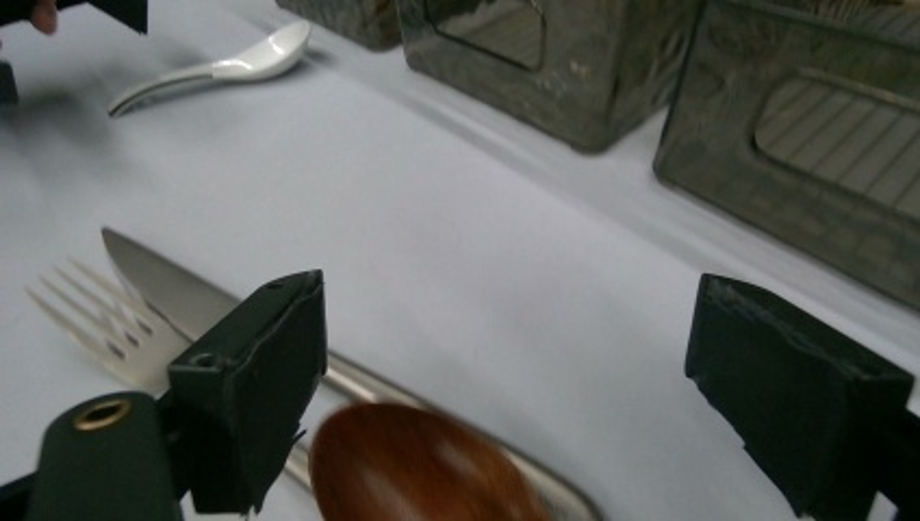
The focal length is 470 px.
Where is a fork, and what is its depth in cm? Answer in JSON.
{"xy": [94, 311], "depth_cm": 18.8}
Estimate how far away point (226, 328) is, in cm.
7.0
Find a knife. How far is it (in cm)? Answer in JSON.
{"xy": [163, 285], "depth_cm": 18.7}
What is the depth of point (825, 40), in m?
0.13
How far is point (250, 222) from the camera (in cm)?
21.6
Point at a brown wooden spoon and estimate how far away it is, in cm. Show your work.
Location: (422, 465)
Endpoints: (309, 461), (510, 461)
Size in pixels = 510 - 309 = 201 px
Real size ~ 5.1 cm
Depth = focal length * real size / size in pixels = 470 * 5.1 / 201 = 11.9 cm
